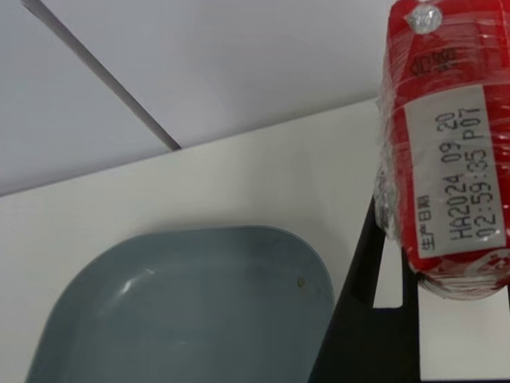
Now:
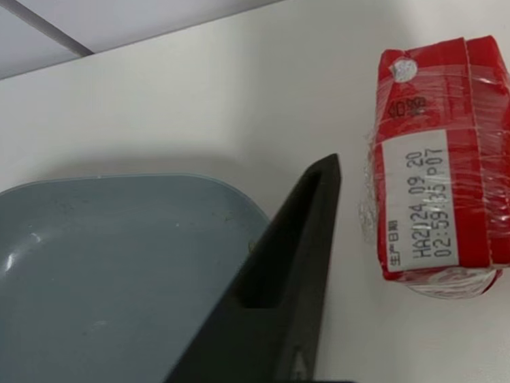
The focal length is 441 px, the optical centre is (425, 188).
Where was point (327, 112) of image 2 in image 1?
[357, 185]
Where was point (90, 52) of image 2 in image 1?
[179, 146]
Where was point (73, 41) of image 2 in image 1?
[170, 137]
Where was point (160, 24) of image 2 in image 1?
[233, 125]
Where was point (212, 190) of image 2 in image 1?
[276, 238]
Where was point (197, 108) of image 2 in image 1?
[259, 183]
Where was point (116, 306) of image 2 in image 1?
[193, 332]
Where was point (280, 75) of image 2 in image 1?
[322, 159]
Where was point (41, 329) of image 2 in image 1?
[132, 351]
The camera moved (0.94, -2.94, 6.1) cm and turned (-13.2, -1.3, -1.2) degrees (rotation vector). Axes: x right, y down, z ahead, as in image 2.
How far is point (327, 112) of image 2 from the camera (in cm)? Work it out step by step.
Match in image 1: (357, 185)
Lens distortion: small
Corrected for the turn = (357, 185) rotated by (13.2, 1.3, 1.2) degrees = (367, 80)
Disparity in x = 367 - 327 = 40 px
Pixels from centre = 367 - 425 = -58 px
Depth = (focal length · move right - pixels from centre · move ahead) / disparity = (441 · 0.94 - (-58) · 6.1) / 40 = (414.54 - (-353.8)) / 40 = 768.34 / 40 = 19.2 cm
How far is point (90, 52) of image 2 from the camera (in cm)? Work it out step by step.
Match in image 1: (179, 146)
Lens distortion: small
Corrected for the turn = (179, 146) rotated by (13.2, 1.3, 1.2) degrees = (182, 35)
Disparity in x = 182 - 90 = 92 px
Pixels from centre = 182 - 425 = -243 px
Depth = (focal length · move right - pixels from centre · move ahead) / disparity = (441 · 0.94 - (-243) · 6.1) / 92 = (414.54 - (-1482.3)) / 92 = 1896.84 / 92 = 20.6 cm
